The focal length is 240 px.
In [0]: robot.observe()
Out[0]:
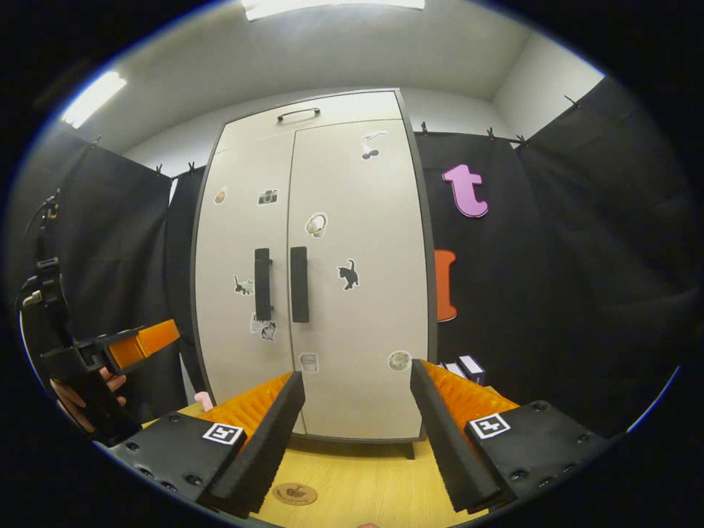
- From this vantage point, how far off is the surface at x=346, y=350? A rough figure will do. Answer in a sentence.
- In this image, the depth of the surface at x=346, y=350 is roughly 34 cm.
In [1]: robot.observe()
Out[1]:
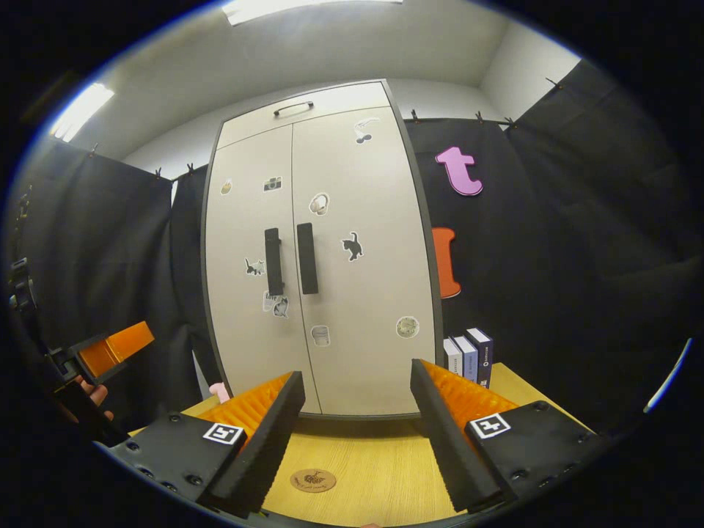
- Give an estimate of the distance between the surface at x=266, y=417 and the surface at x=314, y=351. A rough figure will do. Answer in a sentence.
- The segment joining the surface at x=266, y=417 and the surface at x=314, y=351 has a length of 30 cm.
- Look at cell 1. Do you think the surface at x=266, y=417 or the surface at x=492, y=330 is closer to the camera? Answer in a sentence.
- Measured from the camera, the closer of the surface at x=266, y=417 and the surface at x=492, y=330 is the surface at x=266, y=417.
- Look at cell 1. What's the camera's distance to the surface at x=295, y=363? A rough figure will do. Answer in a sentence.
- The image puts the surface at x=295, y=363 at a depth of 38 cm.
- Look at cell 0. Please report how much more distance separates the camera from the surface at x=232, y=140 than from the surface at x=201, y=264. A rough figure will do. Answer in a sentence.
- Depth-wise, the surface at x=232, y=140 exceeds the surface at x=201, y=264 by 6 cm.
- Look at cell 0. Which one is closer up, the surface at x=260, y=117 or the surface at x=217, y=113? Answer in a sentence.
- Of the surface at x=260, y=117 and the surface at x=217, y=113, the shallower in depth is the surface at x=260, y=117.
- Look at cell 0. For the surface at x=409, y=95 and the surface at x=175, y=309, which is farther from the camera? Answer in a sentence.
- Ranking the surface at x=409, y=95 and the surface at x=175, y=309 by depth, the farther comes out as the surface at x=409, y=95.
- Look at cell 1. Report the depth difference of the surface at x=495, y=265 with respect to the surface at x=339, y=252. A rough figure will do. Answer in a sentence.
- Relative to the camera, the surface at x=495, y=265 is deeper than the surface at x=339, y=252 by 38 cm.
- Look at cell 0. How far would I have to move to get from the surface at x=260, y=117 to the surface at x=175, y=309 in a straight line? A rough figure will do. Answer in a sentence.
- From the surface at x=260, y=117 to the surface at x=175, y=309 it is 83 cm.
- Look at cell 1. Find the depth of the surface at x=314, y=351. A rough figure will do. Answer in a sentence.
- Looking through the camera, the surface at x=314, y=351 is about 37 cm away.
